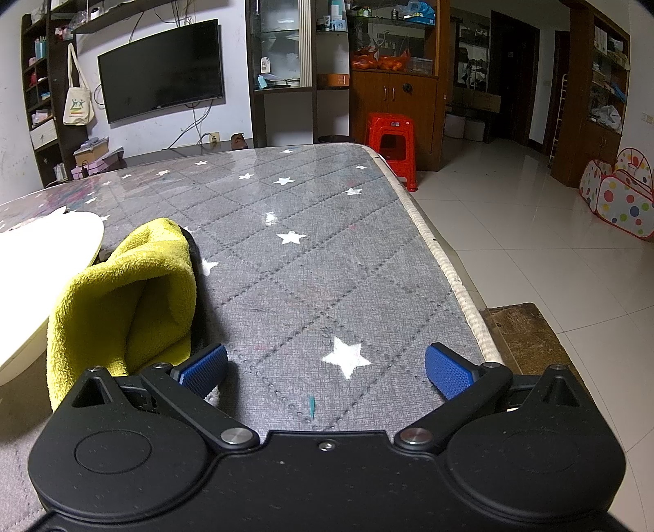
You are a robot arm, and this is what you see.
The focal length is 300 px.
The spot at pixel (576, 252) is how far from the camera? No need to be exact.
1.5 metres

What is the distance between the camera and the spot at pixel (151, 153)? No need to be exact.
2.1 metres

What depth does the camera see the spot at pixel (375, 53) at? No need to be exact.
1.9 metres

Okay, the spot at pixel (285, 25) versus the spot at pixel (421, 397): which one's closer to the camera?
The spot at pixel (421, 397)

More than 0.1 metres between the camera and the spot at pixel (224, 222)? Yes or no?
Yes

